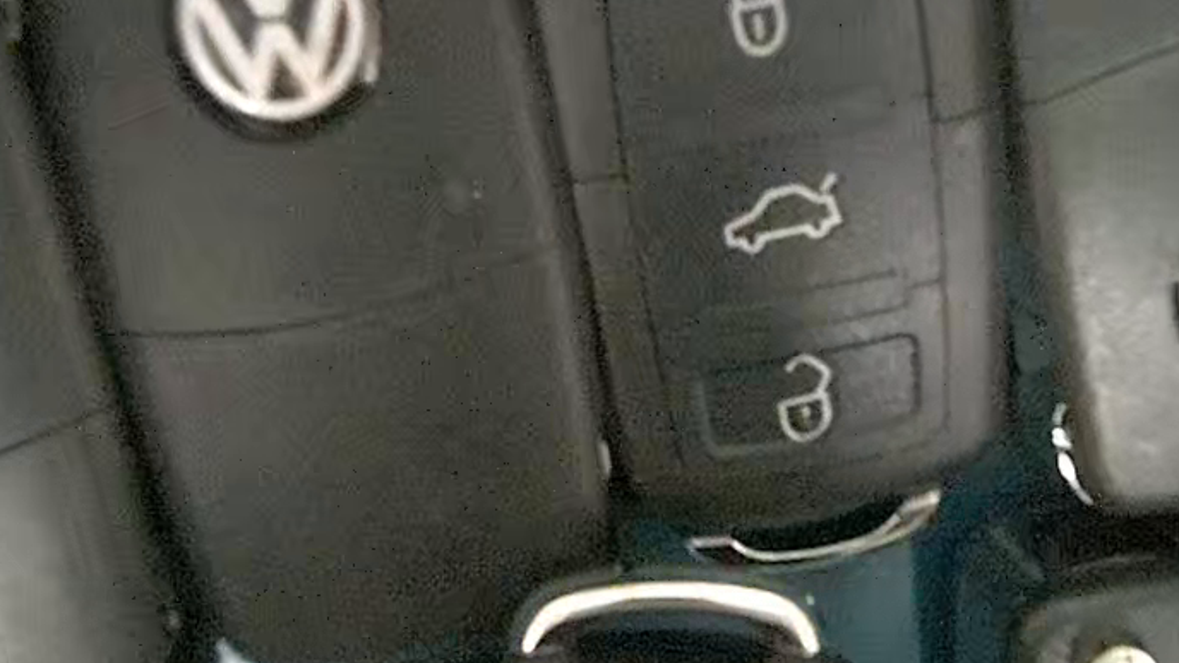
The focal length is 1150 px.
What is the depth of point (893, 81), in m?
0.080
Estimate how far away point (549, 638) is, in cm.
8.4
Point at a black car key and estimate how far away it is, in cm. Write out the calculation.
Position in the image: (280, 38)
Edge pixels: (89, 251), (549, 134)
Span in the image = √((549 - 89)² + (251 - 134)²) = 475 px
True span ≈ 3.1 cm
Depth = focal length × true span / span in the image = 1150 × 3.1 / 475 = 7.5 cm
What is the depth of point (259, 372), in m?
0.078
